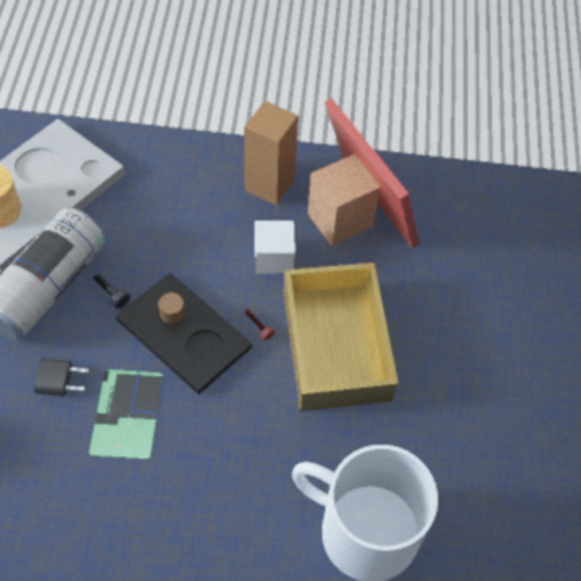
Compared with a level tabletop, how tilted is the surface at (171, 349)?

1°

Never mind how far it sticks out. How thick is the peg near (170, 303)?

2.3cm

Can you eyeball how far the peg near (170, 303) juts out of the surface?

1.9cm

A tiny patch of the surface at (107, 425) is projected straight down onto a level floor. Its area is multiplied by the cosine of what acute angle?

0°

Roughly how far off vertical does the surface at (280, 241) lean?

90°

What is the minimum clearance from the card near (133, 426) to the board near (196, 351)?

0.9cm

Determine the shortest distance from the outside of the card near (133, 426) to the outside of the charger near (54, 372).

1.4cm

